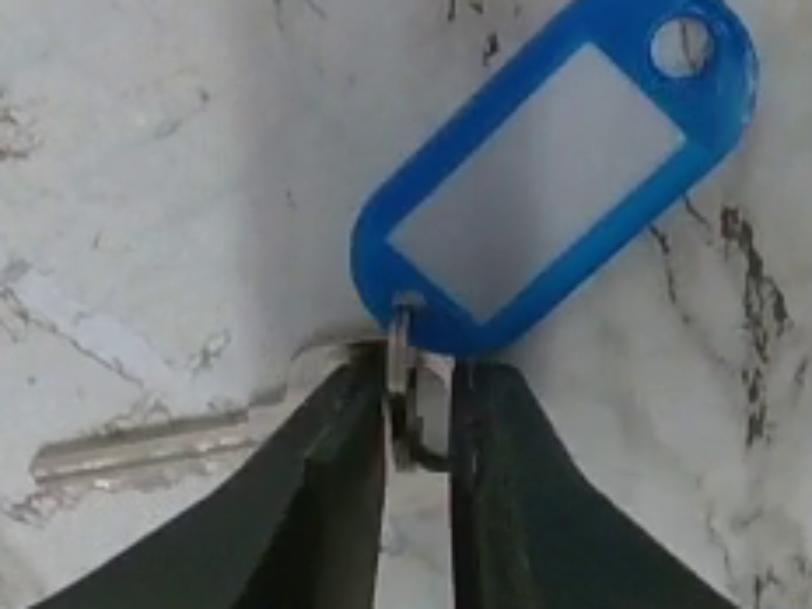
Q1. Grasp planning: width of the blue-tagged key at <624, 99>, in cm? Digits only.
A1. 2.3

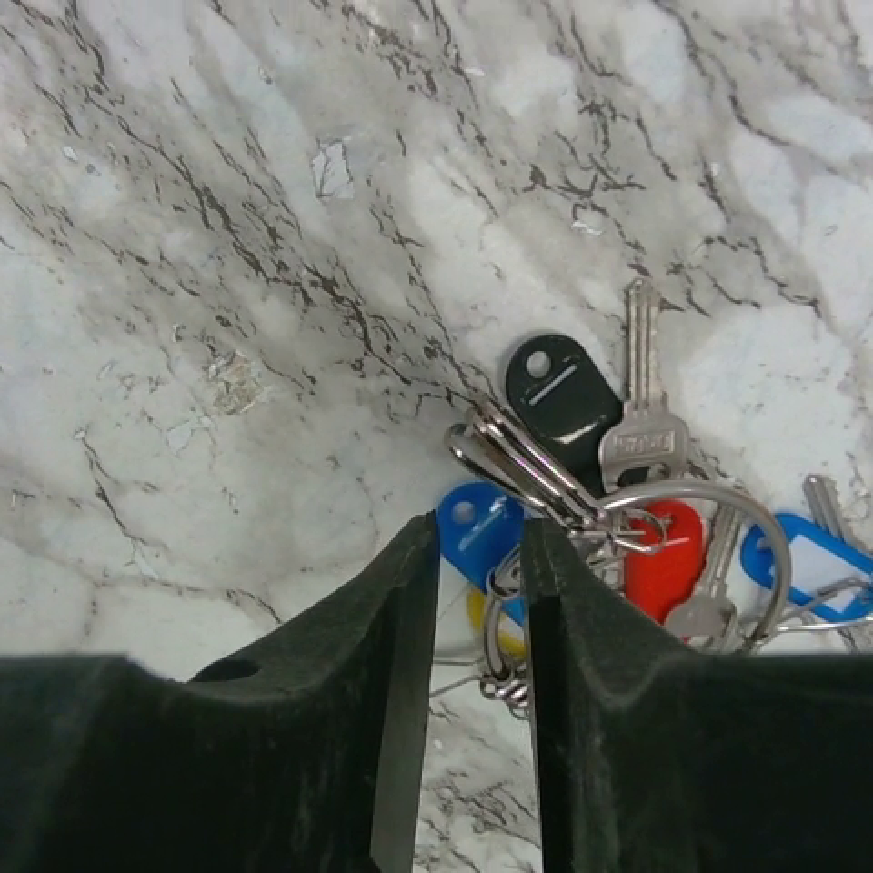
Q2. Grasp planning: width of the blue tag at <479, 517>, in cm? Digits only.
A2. 2.1

